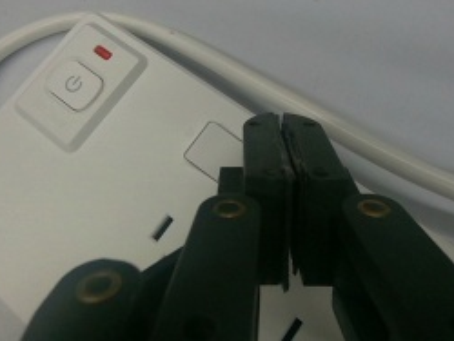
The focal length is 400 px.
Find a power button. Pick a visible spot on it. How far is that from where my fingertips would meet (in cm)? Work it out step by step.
Where the fingertips would meet: pixel (275, 145), depth ≈ 11.2 cm
Power button: pixel (75, 84), depth ≈ 12.7 cm
Forward = object depth − fingertip depth = 12.7 − 11.2 = 1.5 cm
Right of the fingertips ≈ -6.3 cm
Down from the fingertips ≈ -1.9 cm
Distance = √(forward² + right² + down²) = √(1.5² + (-6.3)² + (-1.9)²) = 6.7 cm
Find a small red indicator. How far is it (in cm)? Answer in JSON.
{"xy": [102, 51], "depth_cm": 13.0}
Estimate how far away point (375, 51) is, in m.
0.148
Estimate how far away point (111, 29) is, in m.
0.135
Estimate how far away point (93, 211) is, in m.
0.115
